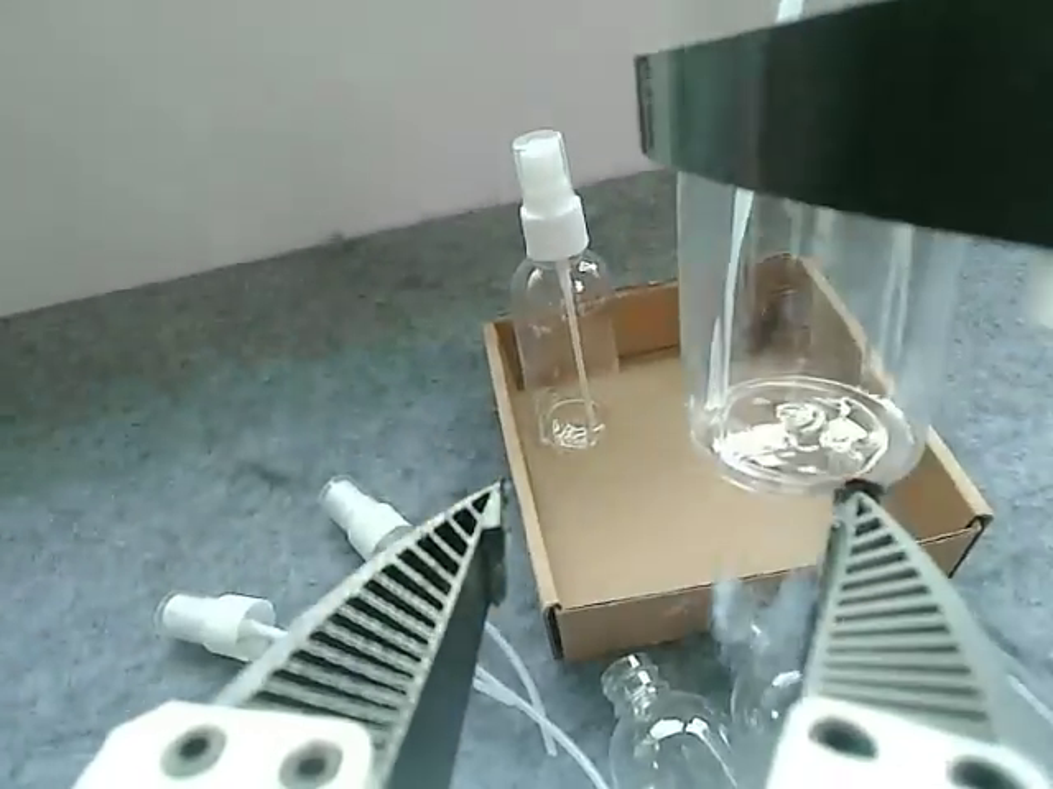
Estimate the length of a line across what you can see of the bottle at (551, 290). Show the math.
True size ≈ 3.8 cm
Edge pixels: (512, 293), (611, 286)
Size in the image = √((611 - 512)² + (293 - 286)²) = 99 px
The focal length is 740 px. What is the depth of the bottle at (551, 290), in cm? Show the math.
Distance = focal length × true size / size in the image = 740 × 3.8 / 99 = 28.4 cm
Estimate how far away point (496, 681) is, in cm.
26.5
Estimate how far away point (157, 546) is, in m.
0.328
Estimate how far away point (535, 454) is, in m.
0.340
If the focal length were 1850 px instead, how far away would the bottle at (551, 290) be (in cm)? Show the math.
Distance = focal length × true size / size in the image = 1850 × 3.8 / 99 = 71.0 cm
